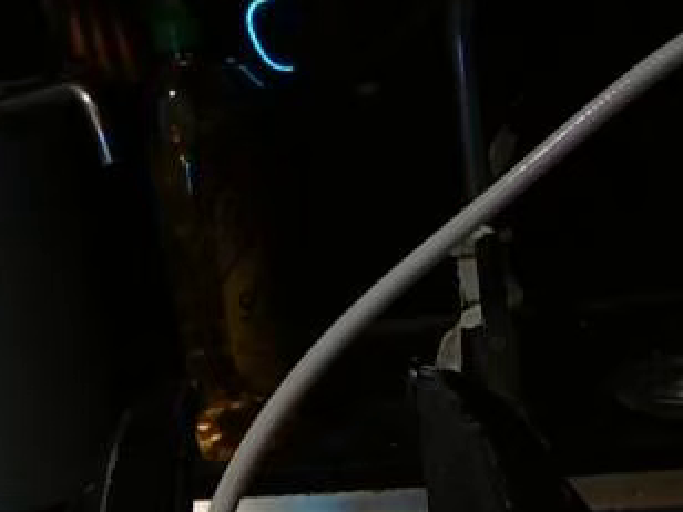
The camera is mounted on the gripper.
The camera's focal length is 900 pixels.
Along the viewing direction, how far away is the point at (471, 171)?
About 0.510 m from the camera.
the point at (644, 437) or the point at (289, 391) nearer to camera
The point at (289, 391) is nearer the lens.
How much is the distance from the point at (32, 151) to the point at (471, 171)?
I get 0.243 m.
